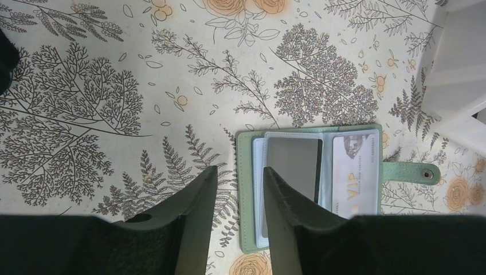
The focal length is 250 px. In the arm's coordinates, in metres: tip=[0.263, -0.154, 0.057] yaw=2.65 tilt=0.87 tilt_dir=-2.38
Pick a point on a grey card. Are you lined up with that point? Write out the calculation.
Grey card: at (294, 154)
Going straight down, the gripper lands at: (218, 159)
Error right in the picture ≈ 0.064 m
Error up in the picture ≈ 0.003 m
Picture right, in the arm's axes = (cos(yaw), sin(yaw)) = (cos(2.65), sin(2.65)) = (-0.882, 0.472)
Picture up, in the arm's axes = (-sin(yaw), cos(yaw)) = (-0.472, -0.882)
Move = error right × picture right + error up × picture up = 0.064 × (-0.882, 0.472) + 0.003 × (-0.472, -0.882) = (-0.058, 0.028) m
Goal = tip + move = (0.263, -0.154) + (-0.058, 0.028) = (0.205, -0.126) m
Length of the move = √((-0.058)² + 0.028²) = 0.064 m
Lined up (within 0.02 m)? 0.064 ≥ 0.02, so no
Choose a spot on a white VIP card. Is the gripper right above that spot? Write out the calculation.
White VIP card: at (355, 148)
Going straight down, the gripper lands at: (218, 159)
Error right in the picture ≈ 0.130 m
Error up in the picture ≈ 0.007 m
Picture right, in the arm's axes = (cos(yaw), sin(yaw)) = (cos(2.65), sin(2.65)) = (-0.882, 0.472)
Picture up, in the arm's axes = (-sin(yaw), cos(yaw)) = (-0.472, -0.882)
Move = error right × picture right + error up × picture up = 0.130 × (-0.882, 0.472) + 0.007 × (-0.472, -0.882) = (-0.118, 0.055) m
Goal = tip + move = (0.263, -0.154) + (-0.118, 0.055) = (0.145, -0.099) m
Length of the move = √((-0.118)² + 0.055²) = 0.130 m
Lined up (within 0.02 m)? 0.130 ≥ 0.02, so no
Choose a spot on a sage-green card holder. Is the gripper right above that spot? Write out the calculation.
Sage-green card holder: at (409, 172)
Going straight down, the gripper lands at: (218, 159)
Error right in the picture ≈ 0.194 m
Error up in the picture ≈ -0.019 m
Picture right, in the arm's axes = (cos(yaw), sin(yaw)) = (cos(2.65), sin(2.65)) = (-0.882, 0.472)
Picture up, in the arm's axes = (-sin(yaw), cos(yaw)) = (-0.472, -0.882)
Move = error right × picture right + error up × picture up = 0.194 × (-0.882, 0.472) + (-0.019) × (-0.472, -0.882) = (-0.162, 0.108) m
Goal = tip + move = (0.263, -0.154) + (-0.162, 0.108) = (0.101, -0.046) m
Length of the move = √((-0.162)² + 0.108²) = 0.195 m
Lined up (within 0.02 m)? 0.195 ≥ 0.02, so no
